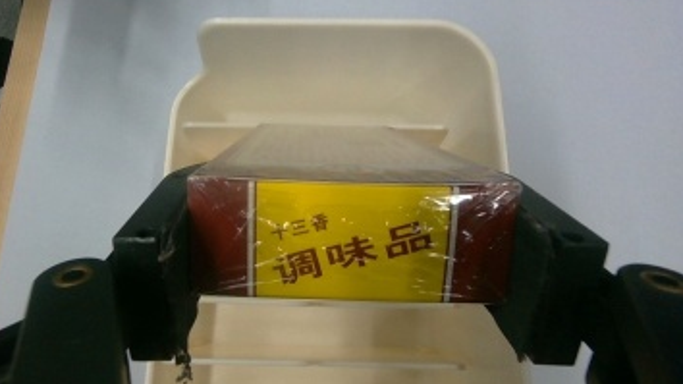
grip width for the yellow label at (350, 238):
2.1 cm
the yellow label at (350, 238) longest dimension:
3.5 cm
